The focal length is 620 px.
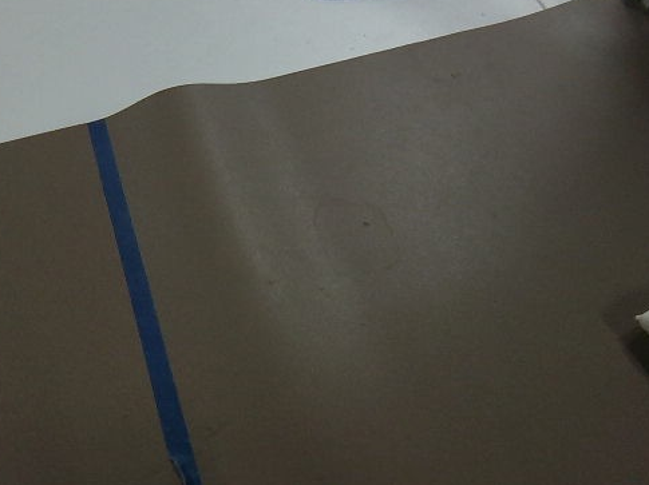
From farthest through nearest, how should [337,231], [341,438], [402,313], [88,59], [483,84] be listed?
[88,59]
[483,84]
[337,231]
[402,313]
[341,438]

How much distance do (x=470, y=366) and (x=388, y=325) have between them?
4.3 centimetres

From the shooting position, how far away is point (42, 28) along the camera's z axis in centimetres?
53.6

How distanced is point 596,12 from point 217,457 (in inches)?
14.73

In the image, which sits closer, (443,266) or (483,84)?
(443,266)

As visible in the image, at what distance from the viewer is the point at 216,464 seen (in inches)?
10.62

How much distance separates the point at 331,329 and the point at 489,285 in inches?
3.34

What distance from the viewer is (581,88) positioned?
388 mm

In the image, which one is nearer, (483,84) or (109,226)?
(109,226)

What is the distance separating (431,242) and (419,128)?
77 millimetres

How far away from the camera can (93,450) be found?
27.0 cm

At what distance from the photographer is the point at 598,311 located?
0.315 m

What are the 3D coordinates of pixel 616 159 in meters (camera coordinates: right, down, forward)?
(0.170, -0.048, 0.362)

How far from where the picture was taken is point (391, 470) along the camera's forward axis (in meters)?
0.272

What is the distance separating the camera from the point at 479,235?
0.332 metres

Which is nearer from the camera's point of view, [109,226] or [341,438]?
[341,438]

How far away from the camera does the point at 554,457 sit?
0.912 feet

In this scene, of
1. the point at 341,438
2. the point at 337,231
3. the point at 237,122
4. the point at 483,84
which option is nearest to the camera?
the point at 341,438

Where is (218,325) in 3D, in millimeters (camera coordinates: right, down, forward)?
(-51, 40, 301)

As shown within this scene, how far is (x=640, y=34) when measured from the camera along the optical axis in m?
0.415

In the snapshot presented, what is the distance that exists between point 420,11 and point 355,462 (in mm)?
438

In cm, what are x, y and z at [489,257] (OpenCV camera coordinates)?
(8.6, 0.8, 32.6)

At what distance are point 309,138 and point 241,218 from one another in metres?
0.066
